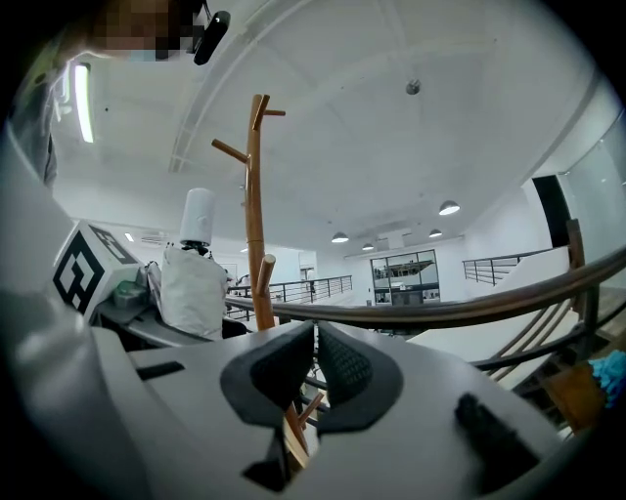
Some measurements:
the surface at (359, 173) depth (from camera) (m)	3.5
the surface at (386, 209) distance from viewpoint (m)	5.2
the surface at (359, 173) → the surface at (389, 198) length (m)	1.7
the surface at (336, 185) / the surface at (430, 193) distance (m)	3.3
